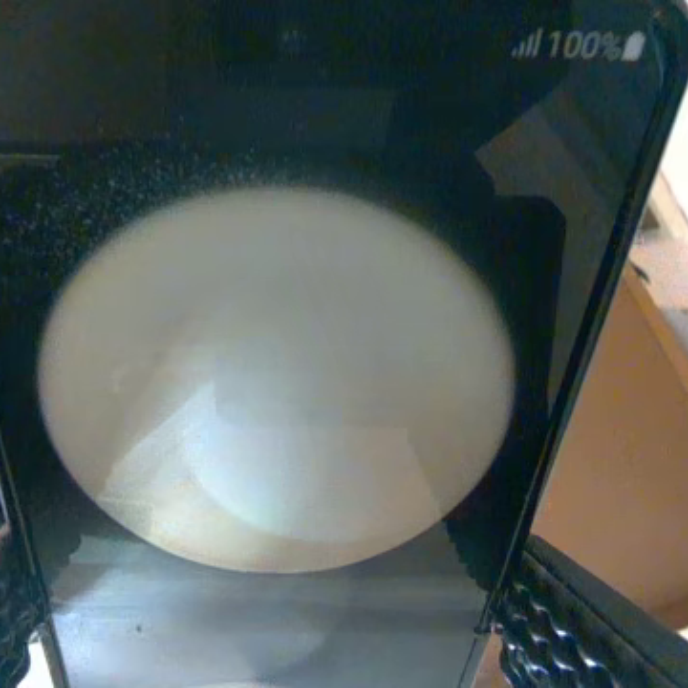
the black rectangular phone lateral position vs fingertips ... right: 0.2 centimetres
